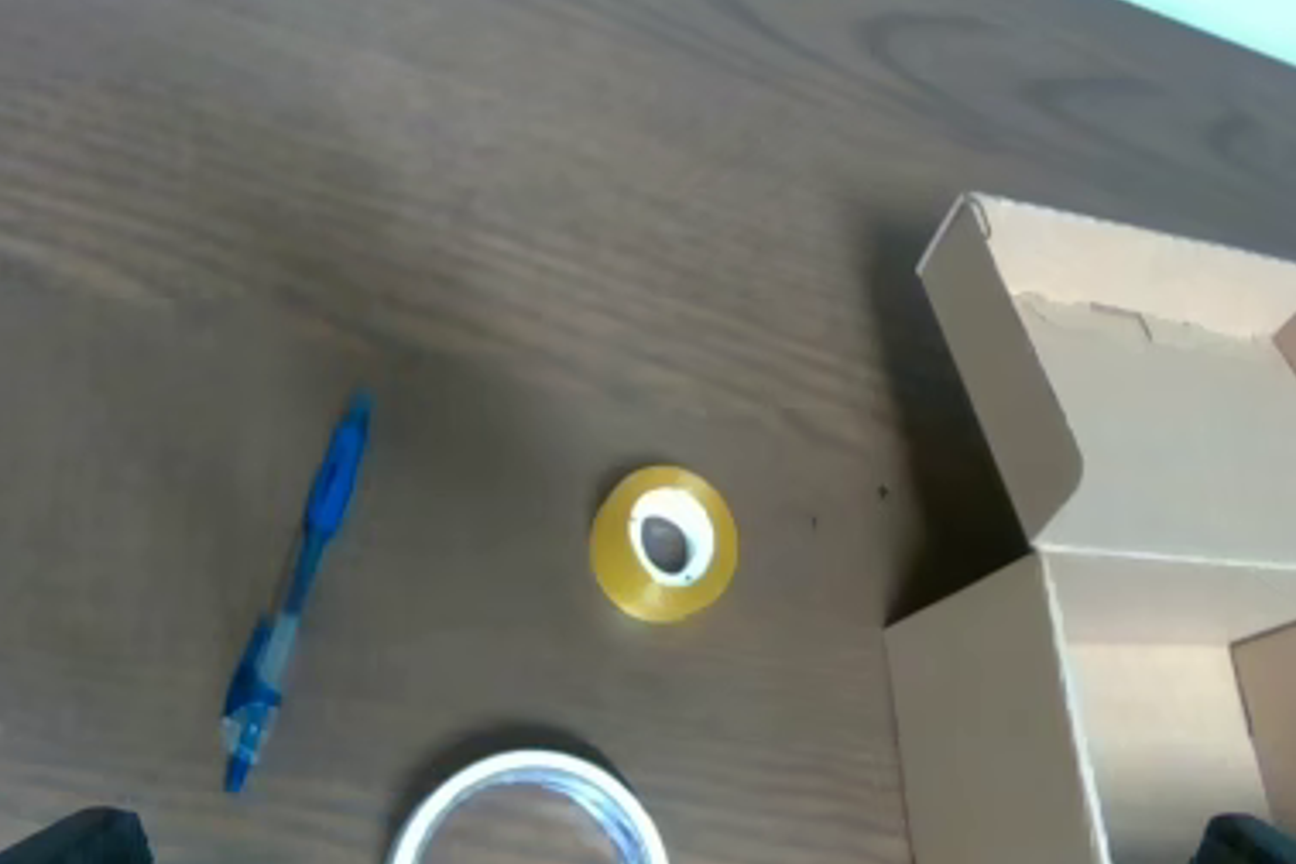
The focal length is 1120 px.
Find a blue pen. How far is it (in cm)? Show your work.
Location: (258, 677)
Endpoints: (224, 785), (357, 392)
Apparent size = √((357 − 224)² + (785 − 392)²) = 415 px
Physical size ≈ 14.3 cm
Depth = focal length × physical size ÷ apparent size = 1120 × 14.3 ÷ 415 = 38.6 cm
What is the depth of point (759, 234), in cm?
51.0
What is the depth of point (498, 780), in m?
0.367
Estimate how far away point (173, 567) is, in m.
0.366
